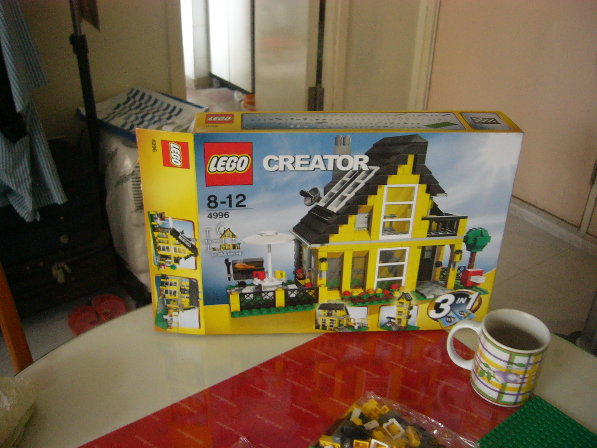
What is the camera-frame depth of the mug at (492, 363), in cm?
76.0
